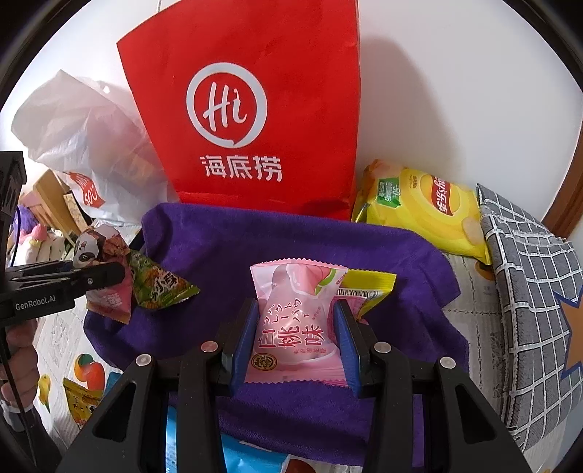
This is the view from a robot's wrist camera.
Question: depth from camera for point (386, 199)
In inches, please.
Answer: It's about 8.8 inches away.

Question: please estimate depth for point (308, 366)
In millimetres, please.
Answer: Close to 92 millimetres.

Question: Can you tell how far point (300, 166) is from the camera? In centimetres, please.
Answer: The camera is 18.8 centimetres from point (300, 166).

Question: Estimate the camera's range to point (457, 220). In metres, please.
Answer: 0.213 metres or so.

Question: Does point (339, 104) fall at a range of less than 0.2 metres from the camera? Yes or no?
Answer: Yes

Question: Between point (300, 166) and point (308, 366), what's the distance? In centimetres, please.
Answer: Close to 15.8 centimetres.

